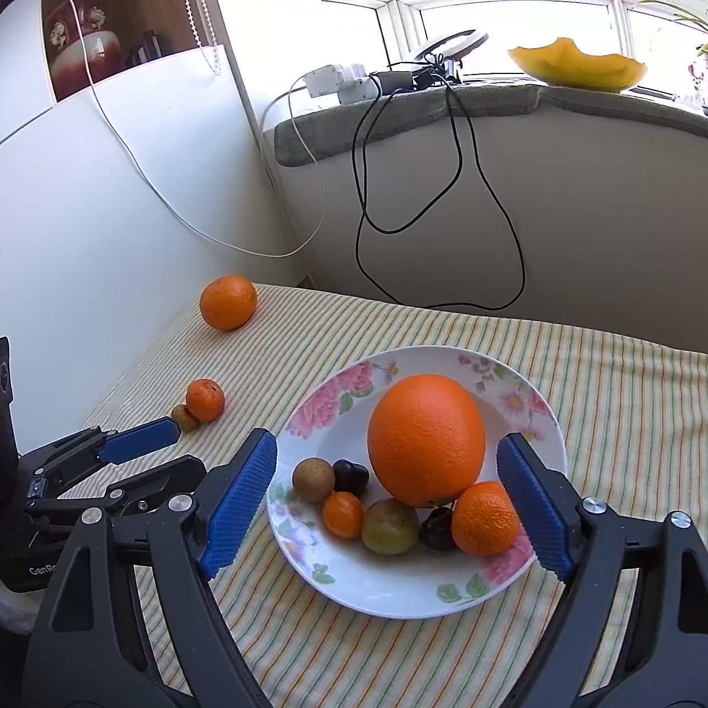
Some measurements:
**Any idea how wide the orange at pixel (426,431) is?
a. 0.03 meters
b. 0.06 meters**
b. 0.06 meters

